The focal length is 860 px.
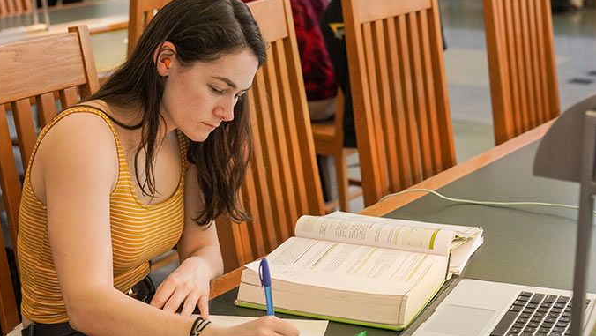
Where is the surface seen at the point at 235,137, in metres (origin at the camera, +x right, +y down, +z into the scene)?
(-0.10, -0.05, 1.39)

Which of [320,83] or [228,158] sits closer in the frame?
[228,158]

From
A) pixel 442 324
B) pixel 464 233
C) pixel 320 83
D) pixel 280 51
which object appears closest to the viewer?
pixel 442 324

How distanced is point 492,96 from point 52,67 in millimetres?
1200

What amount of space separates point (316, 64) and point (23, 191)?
1.69m

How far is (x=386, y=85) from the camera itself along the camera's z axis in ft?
6.15

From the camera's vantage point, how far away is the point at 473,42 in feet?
20.0

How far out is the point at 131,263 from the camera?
4.34ft

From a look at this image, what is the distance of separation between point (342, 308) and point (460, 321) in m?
0.15

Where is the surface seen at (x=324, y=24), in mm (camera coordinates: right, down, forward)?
(84, -463, 2779)

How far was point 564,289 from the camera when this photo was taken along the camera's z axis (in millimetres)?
1170

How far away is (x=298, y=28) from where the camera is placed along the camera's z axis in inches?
112

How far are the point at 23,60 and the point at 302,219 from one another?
499mm

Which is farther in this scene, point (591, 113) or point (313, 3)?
point (313, 3)

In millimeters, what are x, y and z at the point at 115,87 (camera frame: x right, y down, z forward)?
(-270, -118, 1267)

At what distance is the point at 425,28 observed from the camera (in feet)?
6.50

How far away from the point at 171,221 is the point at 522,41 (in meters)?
1.29

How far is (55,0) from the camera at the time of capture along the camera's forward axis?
17.7ft

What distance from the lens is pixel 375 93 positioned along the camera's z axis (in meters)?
1.84

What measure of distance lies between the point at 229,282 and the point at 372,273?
22cm

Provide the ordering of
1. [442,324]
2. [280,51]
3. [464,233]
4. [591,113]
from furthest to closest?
[280,51] > [464,233] > [442,324] > [591,113]

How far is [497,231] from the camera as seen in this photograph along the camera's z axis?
141 centimetres
